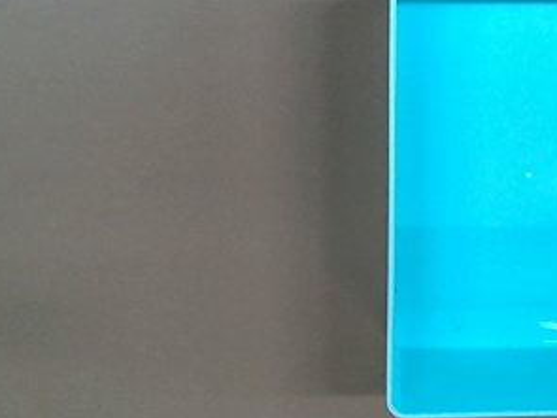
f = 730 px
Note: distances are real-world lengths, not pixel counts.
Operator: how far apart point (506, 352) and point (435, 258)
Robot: Approx. 103 mm
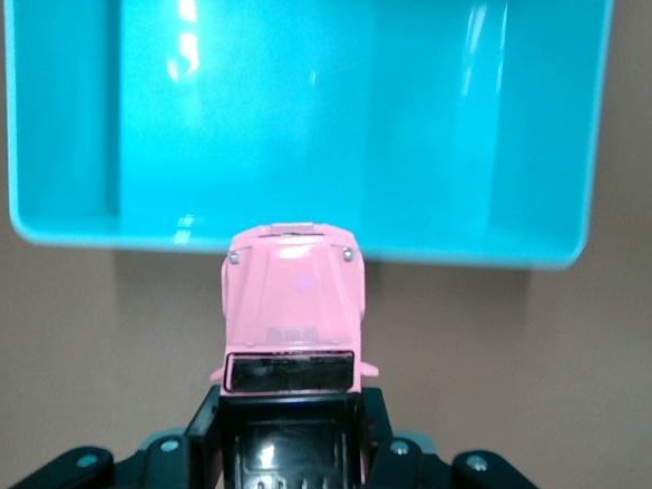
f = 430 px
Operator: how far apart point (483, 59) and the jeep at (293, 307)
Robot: Approx. 285 mm
